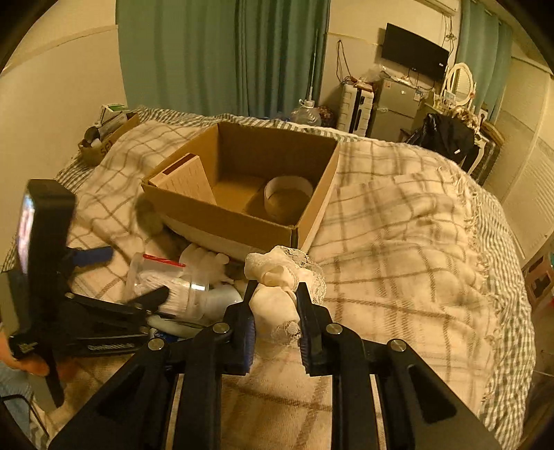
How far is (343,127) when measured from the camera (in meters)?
1.744

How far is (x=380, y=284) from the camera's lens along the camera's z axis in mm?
194

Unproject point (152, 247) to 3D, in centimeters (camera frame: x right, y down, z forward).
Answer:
(-16.8, 2.1, 25.3)

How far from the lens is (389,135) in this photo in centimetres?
166.9

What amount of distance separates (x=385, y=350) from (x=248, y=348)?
52mm

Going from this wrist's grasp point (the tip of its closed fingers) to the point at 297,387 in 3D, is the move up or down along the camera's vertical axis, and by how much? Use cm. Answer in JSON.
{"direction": "down", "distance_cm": 6.4}

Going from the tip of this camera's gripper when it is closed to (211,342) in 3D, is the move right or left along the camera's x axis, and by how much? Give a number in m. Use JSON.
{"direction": "left", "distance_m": 0.024}

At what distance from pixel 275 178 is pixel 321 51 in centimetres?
214.9

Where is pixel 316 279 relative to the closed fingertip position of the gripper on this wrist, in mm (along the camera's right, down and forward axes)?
(24, -7, 1)

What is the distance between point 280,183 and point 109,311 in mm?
306

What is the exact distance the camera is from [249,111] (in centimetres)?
219.7

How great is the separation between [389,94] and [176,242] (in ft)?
6.599

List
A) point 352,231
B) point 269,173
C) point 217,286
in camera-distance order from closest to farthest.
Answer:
point 217,286 < point 352,231 < point 269,173

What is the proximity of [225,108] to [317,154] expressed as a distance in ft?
6.702

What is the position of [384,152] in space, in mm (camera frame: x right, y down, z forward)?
(220, -163, 374)

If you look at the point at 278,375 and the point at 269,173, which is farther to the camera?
the point at 269,173

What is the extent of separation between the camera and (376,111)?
61.01 inches

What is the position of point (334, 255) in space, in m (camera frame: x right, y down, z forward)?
(0.071, 0.029, 0.256)

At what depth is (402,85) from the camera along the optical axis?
131.5 centimetres

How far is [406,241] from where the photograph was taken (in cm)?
23.1

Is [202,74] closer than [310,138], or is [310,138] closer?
[310,138]

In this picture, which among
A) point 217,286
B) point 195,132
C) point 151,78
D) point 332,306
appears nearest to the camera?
point 332,306

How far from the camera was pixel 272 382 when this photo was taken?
11.8 cm

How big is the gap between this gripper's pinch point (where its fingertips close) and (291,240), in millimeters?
71

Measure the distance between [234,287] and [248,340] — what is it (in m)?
0.186

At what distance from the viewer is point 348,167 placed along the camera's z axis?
1.235 feet

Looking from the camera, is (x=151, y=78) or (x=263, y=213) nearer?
(x=263, y=213)
